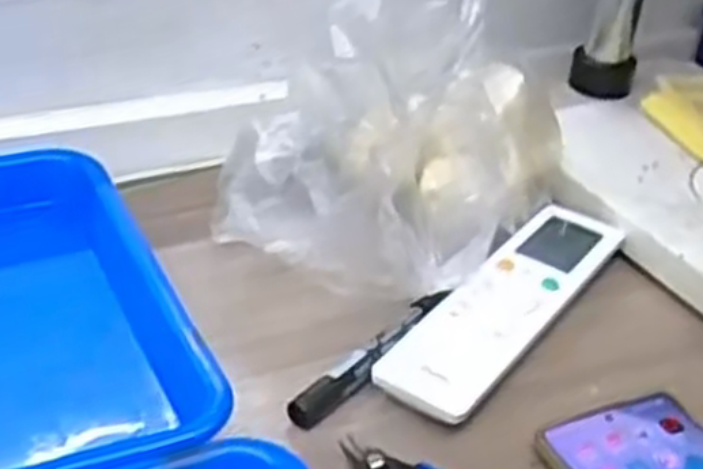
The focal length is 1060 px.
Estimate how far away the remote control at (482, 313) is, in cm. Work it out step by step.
Edges: (405, 405), (593, 218)
True size across the line of sight ≈ 13.6 cm
Apparent size = √((593 − 405)² + (405 − 218)²) = 265 px
Depth = focal length × true size ÷ apparent size = 1060 × 13.6 ÷ 265 = 54.4 cm
